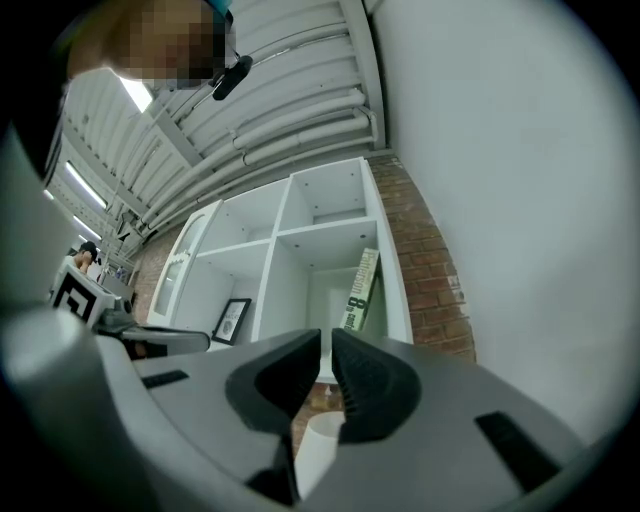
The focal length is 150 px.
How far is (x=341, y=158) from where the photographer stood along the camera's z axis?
1123 millimetres

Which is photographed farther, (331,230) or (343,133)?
(343,133)

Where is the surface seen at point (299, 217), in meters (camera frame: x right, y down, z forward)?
(-0.087, -0.139, 0.551)

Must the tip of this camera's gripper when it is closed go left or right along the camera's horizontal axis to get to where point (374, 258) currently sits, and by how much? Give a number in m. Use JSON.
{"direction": "right", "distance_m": 0.126}

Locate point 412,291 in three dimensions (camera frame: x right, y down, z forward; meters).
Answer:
(0.337, 0.139, 0.512)

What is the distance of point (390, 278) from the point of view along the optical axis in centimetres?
28.6

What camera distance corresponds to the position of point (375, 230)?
0.35 metres

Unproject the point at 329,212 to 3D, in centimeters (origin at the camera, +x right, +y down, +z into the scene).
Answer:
(3.2, -20.2, 70.5)

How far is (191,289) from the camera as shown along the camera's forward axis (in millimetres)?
474

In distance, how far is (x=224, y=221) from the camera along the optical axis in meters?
0.68

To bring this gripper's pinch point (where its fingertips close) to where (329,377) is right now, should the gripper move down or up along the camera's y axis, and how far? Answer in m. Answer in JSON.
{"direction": "down", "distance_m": 0.147}

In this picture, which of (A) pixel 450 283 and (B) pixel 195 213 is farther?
(B) pixel 195 213

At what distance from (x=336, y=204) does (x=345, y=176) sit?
0.15 meters

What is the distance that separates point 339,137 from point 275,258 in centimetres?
105.7

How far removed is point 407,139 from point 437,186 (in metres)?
0.43

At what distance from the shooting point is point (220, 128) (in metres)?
1.06

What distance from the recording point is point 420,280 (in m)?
0.52

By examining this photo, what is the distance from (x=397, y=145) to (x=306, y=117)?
26.46 inches

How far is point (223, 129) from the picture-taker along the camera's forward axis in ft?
3.53

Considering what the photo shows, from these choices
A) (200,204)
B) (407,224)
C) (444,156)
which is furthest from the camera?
(200,204)

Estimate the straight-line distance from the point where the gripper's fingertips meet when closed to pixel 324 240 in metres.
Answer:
0.31

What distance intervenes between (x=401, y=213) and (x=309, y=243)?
0.55m

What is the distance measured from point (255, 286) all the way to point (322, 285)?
31.5 cm

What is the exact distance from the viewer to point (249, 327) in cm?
54.7

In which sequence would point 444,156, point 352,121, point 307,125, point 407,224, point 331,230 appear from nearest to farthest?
point 331,230
point 444,156
point 407,224
point 352,121
point 307,125

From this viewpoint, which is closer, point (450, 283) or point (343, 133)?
point (450, 283)

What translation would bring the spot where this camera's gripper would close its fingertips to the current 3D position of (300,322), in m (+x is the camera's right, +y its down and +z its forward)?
(-0.065, 0.165, 0.352)
